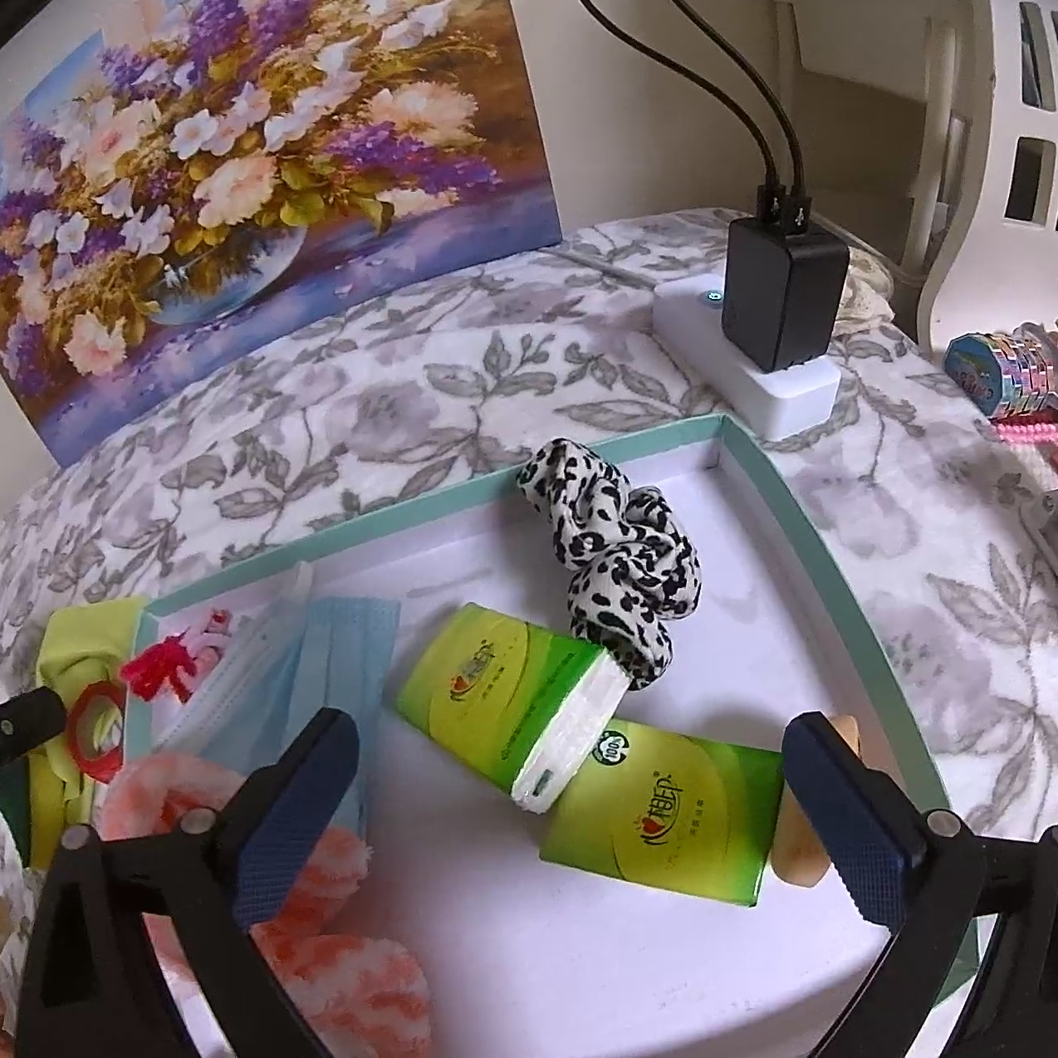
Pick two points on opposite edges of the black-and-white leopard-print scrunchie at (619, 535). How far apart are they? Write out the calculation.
Actual size: about 7.5 cm
Edge pixels: (581, 445), (662, 672)
Size in pixels = sqrt((662 - 581)^2 + (672 - 445)^2) = 241 px
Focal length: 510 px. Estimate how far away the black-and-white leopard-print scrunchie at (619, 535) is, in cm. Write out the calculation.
Distance = focal length * actual size / size in pixels = 510 * 7.5 / 241 = 15.9 cm
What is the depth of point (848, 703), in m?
0.157
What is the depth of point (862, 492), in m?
0.208
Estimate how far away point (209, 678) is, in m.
0.145
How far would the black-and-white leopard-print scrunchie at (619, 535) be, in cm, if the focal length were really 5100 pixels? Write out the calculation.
Distance = focal length * actual size / size in pixels = 5100 * 7.5 / 241 = 158.7 cm
